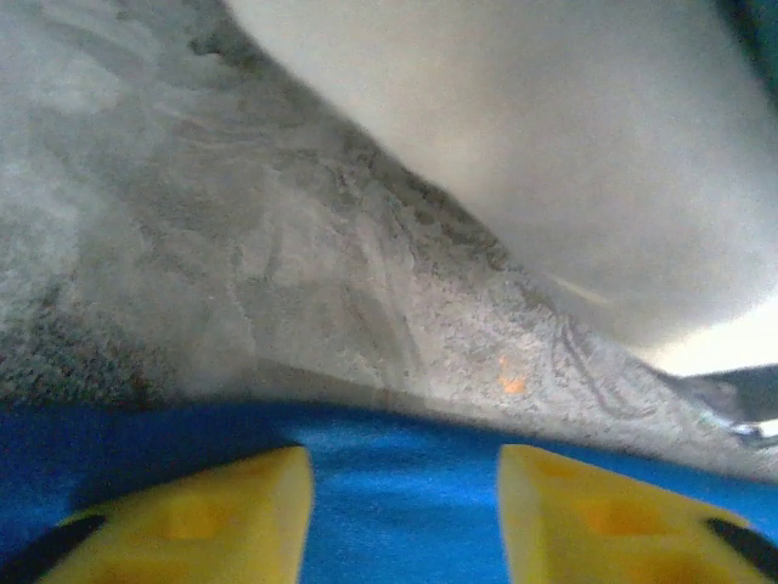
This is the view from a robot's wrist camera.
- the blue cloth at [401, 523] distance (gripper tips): 2.6 cm
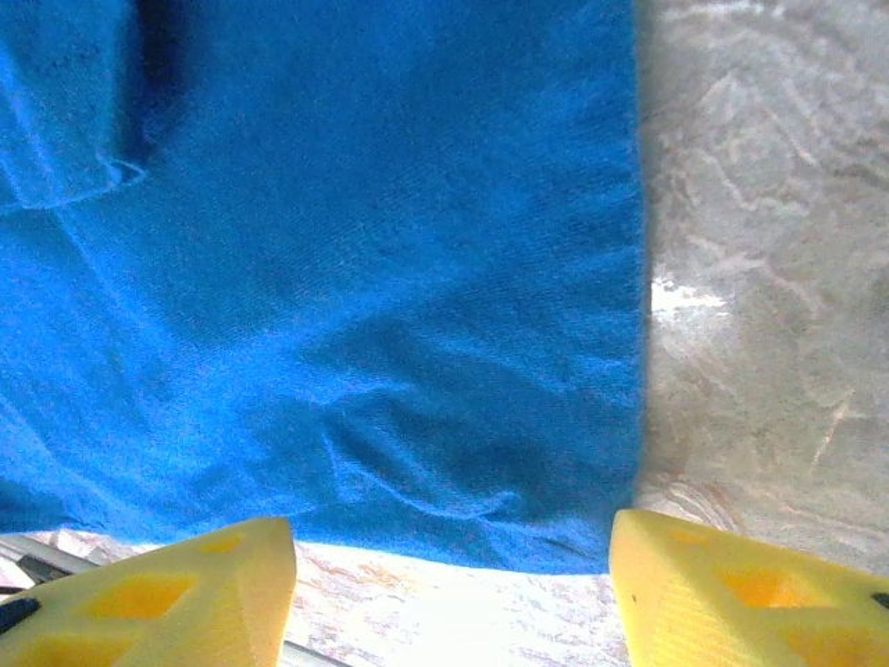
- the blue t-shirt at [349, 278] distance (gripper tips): 4.9 cm
